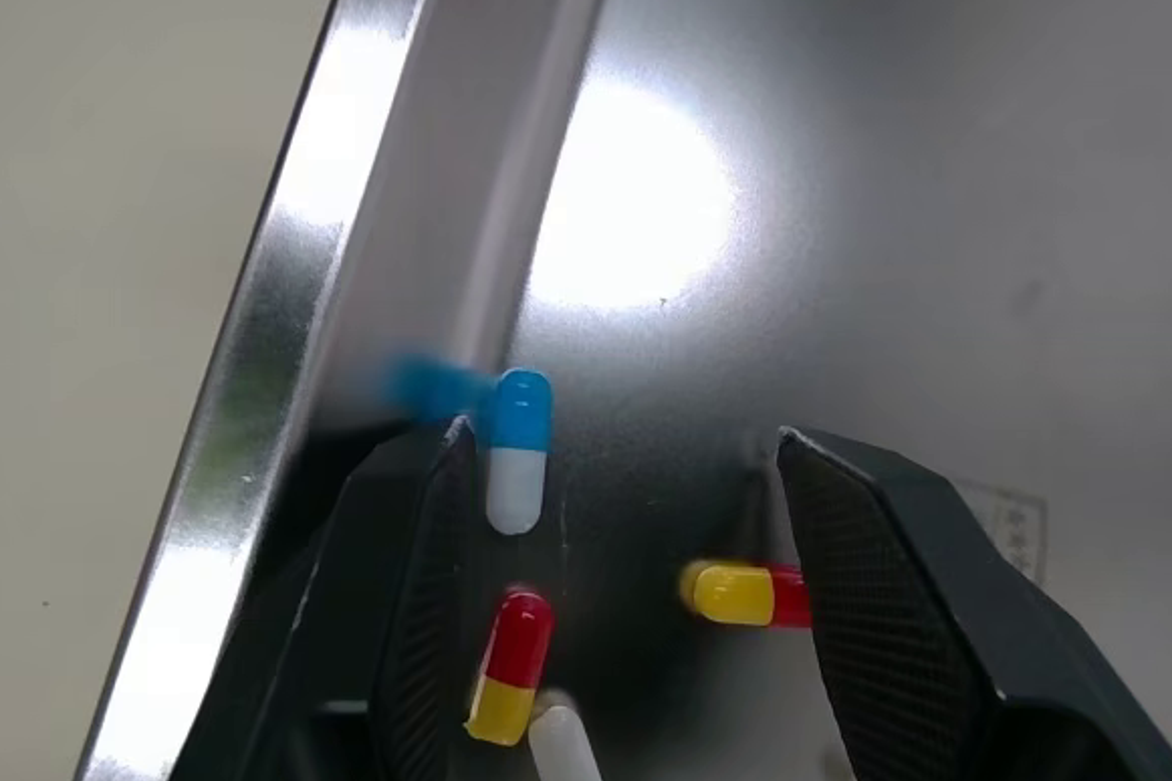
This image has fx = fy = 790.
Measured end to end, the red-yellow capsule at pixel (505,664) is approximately 19 millimetres.
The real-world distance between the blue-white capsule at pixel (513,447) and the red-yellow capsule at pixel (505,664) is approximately 27 millimetres.
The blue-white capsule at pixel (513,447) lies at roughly 101 millimetres from the camera.
